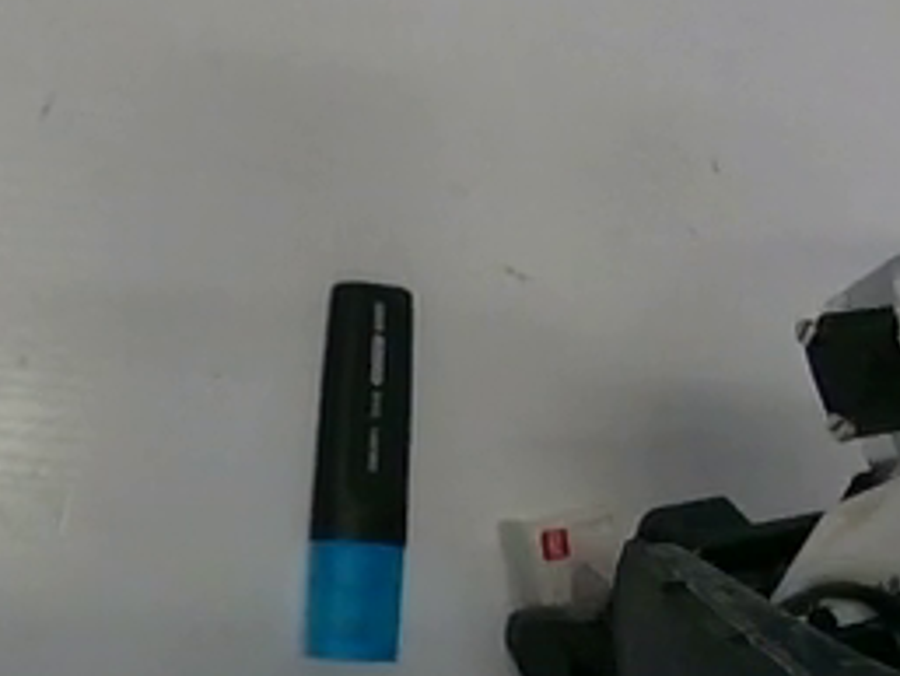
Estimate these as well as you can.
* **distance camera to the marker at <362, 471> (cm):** 37.7
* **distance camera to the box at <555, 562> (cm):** 39.9
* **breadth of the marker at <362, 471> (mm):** 25
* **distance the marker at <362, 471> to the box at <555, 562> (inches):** 2.6
